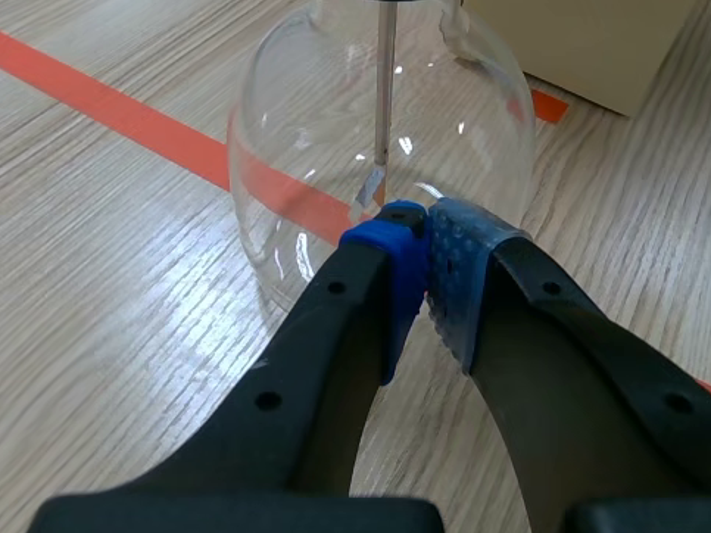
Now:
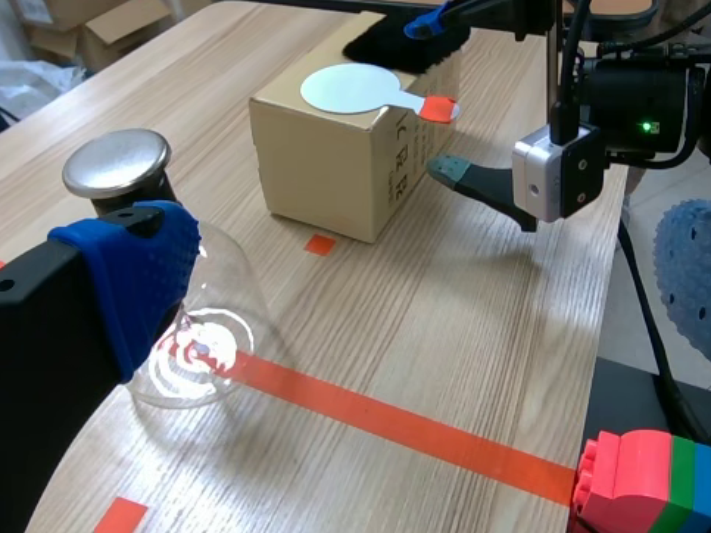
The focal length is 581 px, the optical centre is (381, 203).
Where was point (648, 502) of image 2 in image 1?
out of view
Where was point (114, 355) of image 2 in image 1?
on the gripper
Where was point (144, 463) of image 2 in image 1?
hidden
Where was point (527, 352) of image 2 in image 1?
out of view
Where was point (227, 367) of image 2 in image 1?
hidden
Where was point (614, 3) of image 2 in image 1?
out of view
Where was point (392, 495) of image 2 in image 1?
out of view
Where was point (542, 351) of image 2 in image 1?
out of view
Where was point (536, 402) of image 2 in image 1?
out of view
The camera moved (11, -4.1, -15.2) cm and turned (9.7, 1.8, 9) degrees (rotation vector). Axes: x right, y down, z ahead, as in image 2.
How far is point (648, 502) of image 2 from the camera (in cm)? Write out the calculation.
Match in image 1: out of view, so can't triangulate
Depth: about 24.8 cm
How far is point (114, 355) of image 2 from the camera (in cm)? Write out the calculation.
Match in image 1: it moves with the camera, so can't triangulate
Depth: about 9.2 cm
